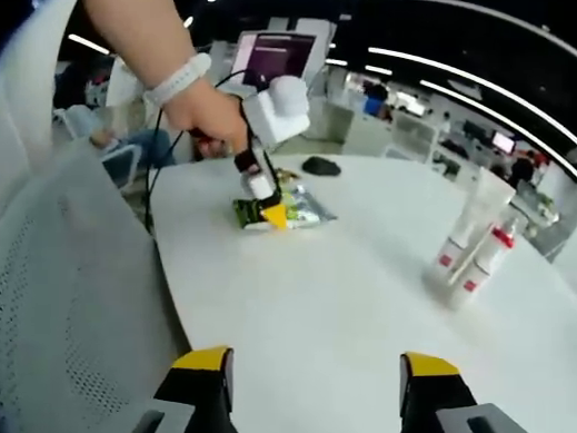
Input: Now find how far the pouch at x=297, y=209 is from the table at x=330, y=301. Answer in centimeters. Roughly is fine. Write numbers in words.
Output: eighteen centimetres
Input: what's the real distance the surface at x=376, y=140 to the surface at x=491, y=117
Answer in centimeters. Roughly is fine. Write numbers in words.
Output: two hundred sixty-seven centimetres
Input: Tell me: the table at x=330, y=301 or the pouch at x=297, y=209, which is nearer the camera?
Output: the table
